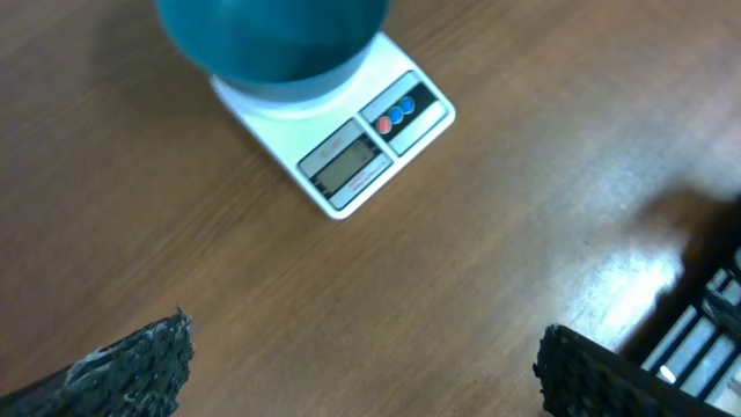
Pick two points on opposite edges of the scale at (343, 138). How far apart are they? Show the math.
True size ≈ 15.5 cm
Edge pixels: (272, 154), (393, 43)
Apparent size = √((393 - 272)² + (154 - 43)²) = 164 px
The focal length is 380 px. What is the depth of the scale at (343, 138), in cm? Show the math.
Depth = focal length × true size / apparent size = 380 × 15.5 / 164 = 35.9 cm
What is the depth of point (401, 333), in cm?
32.3
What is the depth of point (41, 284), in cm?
31.4
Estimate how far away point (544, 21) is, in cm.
39.5
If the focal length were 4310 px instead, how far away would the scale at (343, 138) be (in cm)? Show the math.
Depth = focal length × true size / apparent size = 4310 × 15.5 / 164 = 407.3 cm
